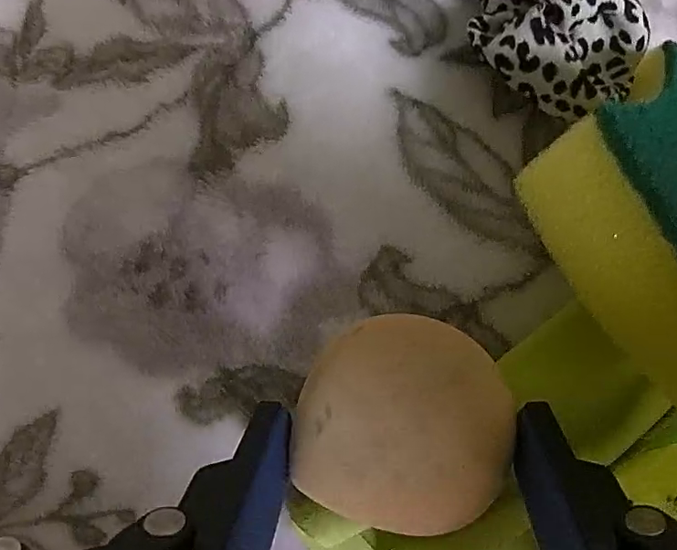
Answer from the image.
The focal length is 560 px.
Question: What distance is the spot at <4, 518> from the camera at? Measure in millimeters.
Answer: ~125 mm.

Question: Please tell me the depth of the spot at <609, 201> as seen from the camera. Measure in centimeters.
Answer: ~9.1 cm.

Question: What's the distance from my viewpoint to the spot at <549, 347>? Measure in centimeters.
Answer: ~13.3 cm.

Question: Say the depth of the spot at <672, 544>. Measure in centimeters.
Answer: ~6.4 cm.

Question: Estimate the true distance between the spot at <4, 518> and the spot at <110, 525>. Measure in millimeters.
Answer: ~33 mm.

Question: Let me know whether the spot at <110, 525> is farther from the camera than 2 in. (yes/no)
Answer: Yes.

